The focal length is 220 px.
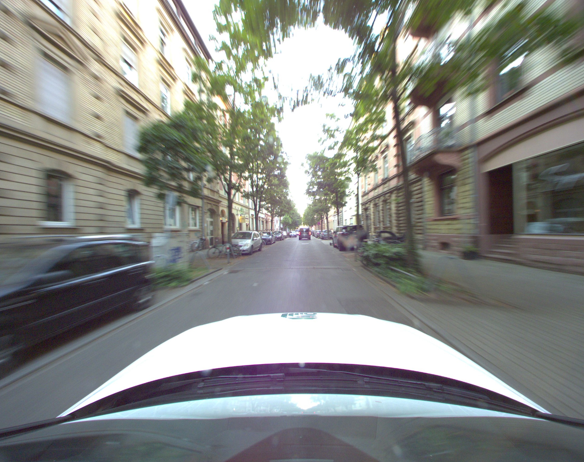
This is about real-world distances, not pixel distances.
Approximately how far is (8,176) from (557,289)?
13632 millimetres

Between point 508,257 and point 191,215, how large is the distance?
18059 millimetres

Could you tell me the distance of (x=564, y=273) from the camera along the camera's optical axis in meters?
5.51

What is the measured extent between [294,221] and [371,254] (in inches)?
2310

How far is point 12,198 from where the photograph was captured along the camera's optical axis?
243 inches

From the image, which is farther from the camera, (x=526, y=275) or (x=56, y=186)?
(x=56, y=186)

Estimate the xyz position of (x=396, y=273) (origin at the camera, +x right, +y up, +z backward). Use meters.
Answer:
(3.04, -1.21, -6.31)

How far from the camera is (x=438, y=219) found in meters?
10.8

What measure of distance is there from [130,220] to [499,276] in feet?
48.8

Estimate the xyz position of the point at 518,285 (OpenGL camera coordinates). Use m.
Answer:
(5.20, -1.23, -4.92)

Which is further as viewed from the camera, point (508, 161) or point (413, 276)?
point (508, 161)

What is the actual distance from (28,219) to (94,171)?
283cm

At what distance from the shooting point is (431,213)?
11.4m

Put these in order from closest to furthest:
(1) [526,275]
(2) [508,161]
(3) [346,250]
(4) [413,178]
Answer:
(1) [526,275], (2) [508,161], (4) [413,178], (3) [346,250]

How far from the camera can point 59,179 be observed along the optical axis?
899 centimetres

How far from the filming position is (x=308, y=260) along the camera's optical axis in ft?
37.6

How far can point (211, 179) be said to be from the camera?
11643 mm

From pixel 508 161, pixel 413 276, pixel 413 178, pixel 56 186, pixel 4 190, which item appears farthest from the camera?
pixel 413 178

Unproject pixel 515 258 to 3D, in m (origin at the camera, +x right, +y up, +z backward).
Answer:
(7.23, -0.86, -6.93)

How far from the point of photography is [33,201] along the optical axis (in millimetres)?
6651

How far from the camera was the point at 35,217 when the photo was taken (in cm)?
670

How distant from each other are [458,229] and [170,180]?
11.6 m

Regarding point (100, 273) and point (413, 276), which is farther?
point (413, 276)
